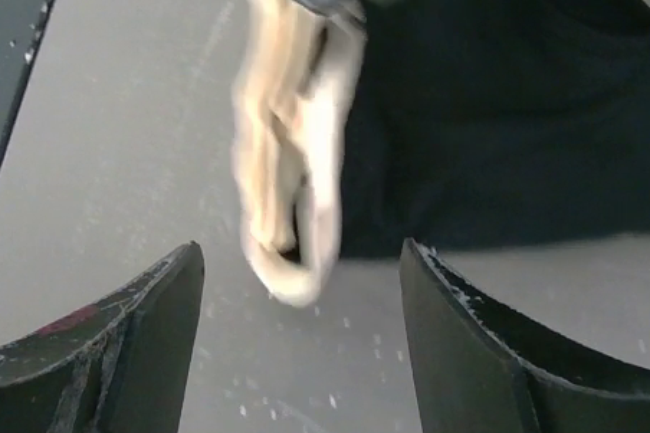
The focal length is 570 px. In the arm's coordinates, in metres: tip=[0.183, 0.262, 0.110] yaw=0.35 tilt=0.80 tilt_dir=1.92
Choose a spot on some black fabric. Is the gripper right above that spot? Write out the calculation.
Black fabric: at (534, 110)
Going straight down, the gripper lands at: (303, 211)
Gap right in the image ≈ 0.095 m
Gap up in the image ≈ 0.044 m
Image right, in the arm's axes = (cos(yaw), sin(yaw)) = (cos(0.35), sin(0.35)) = (0.939, 0.343)
Image up, in the arm's axes = (-sin(yaw), cos(yaw)) = (-0.343, 0.939)
Move = gap right · image right + gap up · image up = 0.095 · (0.939, 0.343) + 0.044 · (-0.343, 0.939) = (0.074, 0.074) m
Target = tip + move = (0.183, 0.262) + (0.074, 0.074) = (0.257, 0.336) m
Length of the move = √(0.074² + 0.074²) = 0.105 m
Lined up (within 0.02 m)? 0.105 ≥ 0.02, so no
